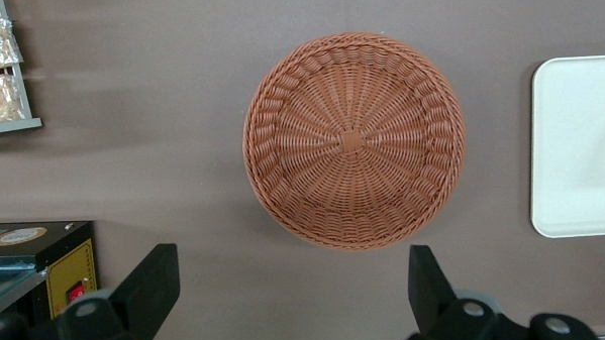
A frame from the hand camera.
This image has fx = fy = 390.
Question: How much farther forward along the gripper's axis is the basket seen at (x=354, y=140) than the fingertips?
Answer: 0.393 meters in the pointing direction.

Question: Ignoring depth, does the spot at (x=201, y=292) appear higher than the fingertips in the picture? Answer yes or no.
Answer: No.

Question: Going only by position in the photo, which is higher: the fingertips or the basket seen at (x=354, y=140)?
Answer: In the photo, the basket seen at (x=354, y=140) appears higher than the fingertips.

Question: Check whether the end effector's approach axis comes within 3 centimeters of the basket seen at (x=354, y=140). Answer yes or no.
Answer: no

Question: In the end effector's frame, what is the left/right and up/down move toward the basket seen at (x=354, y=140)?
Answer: It's 0.054 meters to the right and 0.035 meters down.

